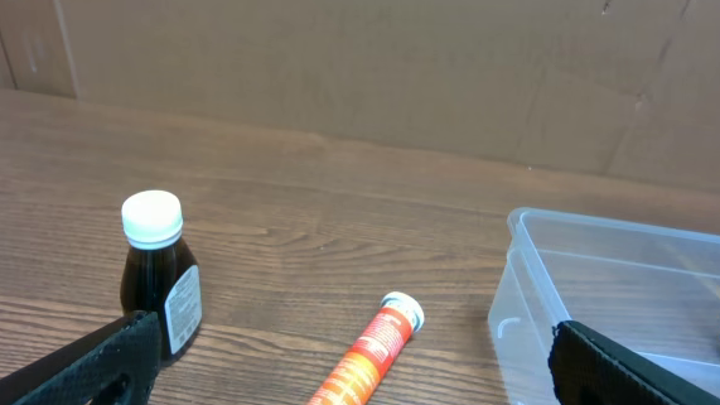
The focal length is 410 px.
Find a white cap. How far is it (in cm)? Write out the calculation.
Pixel: (153, 210)
Endpoints: (149, 190), (155, 249)
Apparent size = sqrt((155 - 149)^2 + (249 - 190)^2) = 59 px
Actual size: about 3.3 cm
Depth = focal length * actual size / apparent size = 410 * 3.3 / 59 = 22.9 cm
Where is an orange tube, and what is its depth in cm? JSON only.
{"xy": [343, 395], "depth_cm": 22.8}
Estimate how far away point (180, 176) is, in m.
0.46
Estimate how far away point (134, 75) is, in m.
0.59
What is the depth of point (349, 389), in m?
0.23
